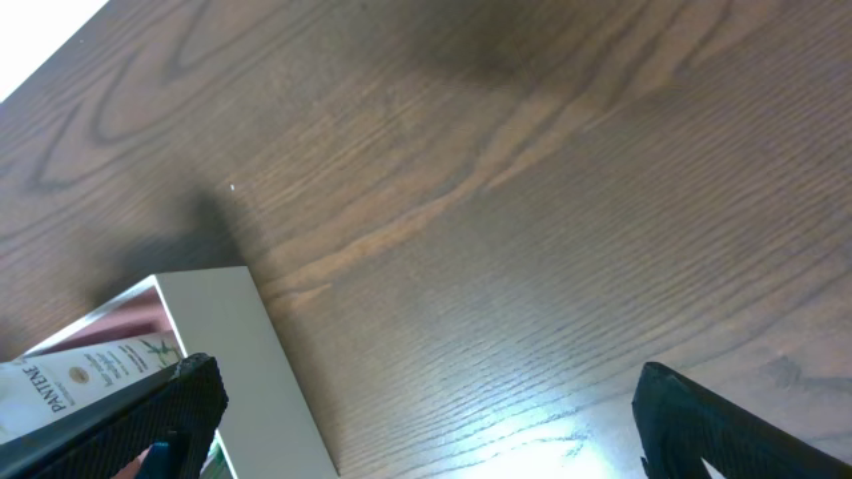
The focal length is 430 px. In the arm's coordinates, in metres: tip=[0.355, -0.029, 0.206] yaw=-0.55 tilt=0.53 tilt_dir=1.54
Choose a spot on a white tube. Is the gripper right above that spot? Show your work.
White tube: at (55, 383)
Spot straight below the gripper: (510, 296)
Error right in the picture ≈ -0.232 m
Error up in the picture ≈ -0.044 m
Picture right, in the arm's axes = (cos(yaw), sin(yaw)) = (cos(-0.55), sin(-0.55)) = (0.853, -0.523)
Picture up, in the arm's axes = (-sin(yaw), cos(yaw)) = (0.523, 0.853)
Move = error right * picture right + error up * picture up = -0.232 * (0.853, -0.523) + (-0.044) * (0.523, 0.853) = (-0.221, 0.084) m
Goal = tip + move = (0.355, -0.029) + (-0.221, 0.084) = (0.134, 0.055) m
Length of the move = sqrt((-0.221)^2 + 0.084^2) = 0.236 m
Lined up (within 0.02 m)? 0.236 >= 0.02, so no
